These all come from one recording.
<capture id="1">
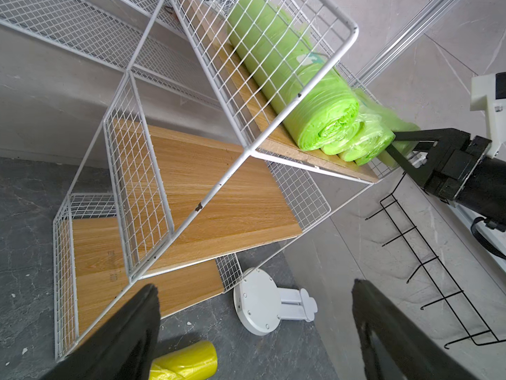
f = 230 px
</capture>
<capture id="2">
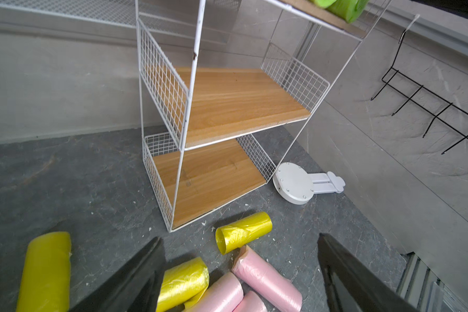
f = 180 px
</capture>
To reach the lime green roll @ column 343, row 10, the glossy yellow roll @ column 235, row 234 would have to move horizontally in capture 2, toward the right.
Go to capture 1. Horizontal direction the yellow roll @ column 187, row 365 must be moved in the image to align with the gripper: right.
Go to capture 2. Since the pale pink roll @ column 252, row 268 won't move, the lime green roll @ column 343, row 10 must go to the left in the image to meet it.
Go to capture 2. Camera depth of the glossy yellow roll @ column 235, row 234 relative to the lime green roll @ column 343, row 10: farther.
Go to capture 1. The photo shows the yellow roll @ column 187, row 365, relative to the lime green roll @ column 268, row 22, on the left.
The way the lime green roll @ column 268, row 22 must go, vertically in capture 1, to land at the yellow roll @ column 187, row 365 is down.
